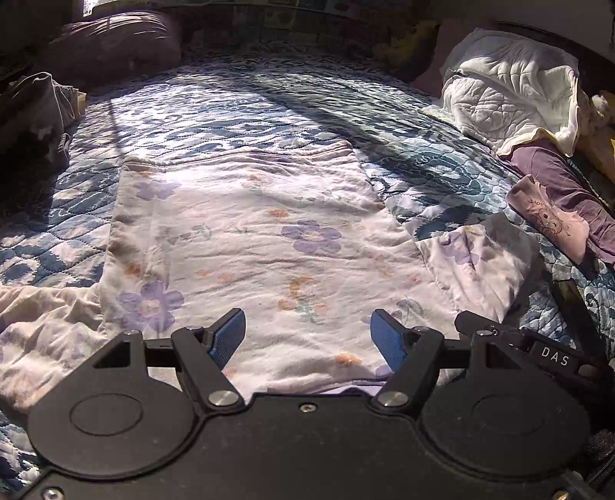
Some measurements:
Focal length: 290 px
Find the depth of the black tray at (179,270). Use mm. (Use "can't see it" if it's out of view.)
can't see it
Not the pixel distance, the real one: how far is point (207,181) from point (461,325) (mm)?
297mm.
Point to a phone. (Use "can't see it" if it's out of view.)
can't see it
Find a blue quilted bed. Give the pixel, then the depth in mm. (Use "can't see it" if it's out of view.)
(238,108), 552mm
